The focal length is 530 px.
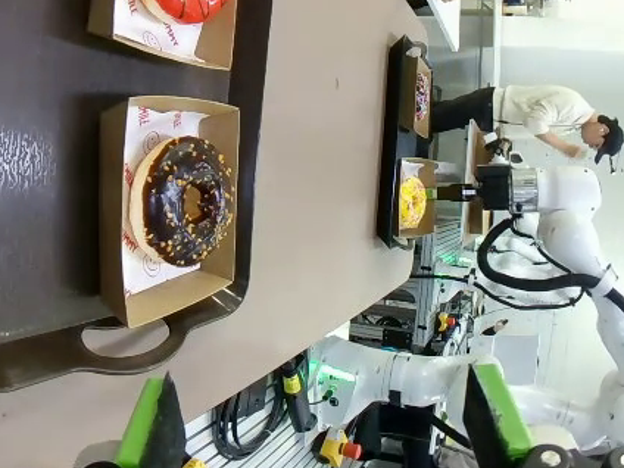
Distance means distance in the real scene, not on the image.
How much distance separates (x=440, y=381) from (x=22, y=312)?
939 mm

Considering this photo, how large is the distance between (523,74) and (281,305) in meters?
4.047

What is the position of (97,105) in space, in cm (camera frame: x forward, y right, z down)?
(31.8, -13.9, -8.1)

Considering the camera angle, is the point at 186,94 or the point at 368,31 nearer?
the point at 186,94

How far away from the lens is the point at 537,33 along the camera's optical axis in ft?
12.457

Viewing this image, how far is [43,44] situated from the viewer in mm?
269

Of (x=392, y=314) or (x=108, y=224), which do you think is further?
(x=392, y=314)

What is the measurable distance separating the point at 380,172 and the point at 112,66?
63.4 centimetres

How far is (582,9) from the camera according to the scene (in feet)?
12.046

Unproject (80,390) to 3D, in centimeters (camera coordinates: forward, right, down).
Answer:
(33.0, -15.8, 10.7)

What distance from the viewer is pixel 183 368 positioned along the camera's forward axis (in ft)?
1.454

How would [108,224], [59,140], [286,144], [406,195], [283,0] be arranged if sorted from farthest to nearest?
[406,195]
[286,144]
[283,0]
[108,224]
[59,140]

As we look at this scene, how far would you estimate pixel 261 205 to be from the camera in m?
0.539

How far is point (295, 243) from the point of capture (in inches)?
24.73

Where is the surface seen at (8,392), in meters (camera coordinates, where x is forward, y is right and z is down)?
(0.260, -0.173, 0.091)

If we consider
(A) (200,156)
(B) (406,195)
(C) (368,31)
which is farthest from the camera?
(B) (406,195)

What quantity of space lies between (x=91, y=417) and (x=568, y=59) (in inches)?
169.48

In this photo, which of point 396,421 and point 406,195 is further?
point 396,421

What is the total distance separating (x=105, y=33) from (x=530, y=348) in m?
2.491

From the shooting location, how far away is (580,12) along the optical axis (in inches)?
144.03

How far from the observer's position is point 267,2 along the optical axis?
0.448m

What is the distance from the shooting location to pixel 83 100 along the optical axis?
305 millimetres

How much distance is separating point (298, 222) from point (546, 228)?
1.935ft
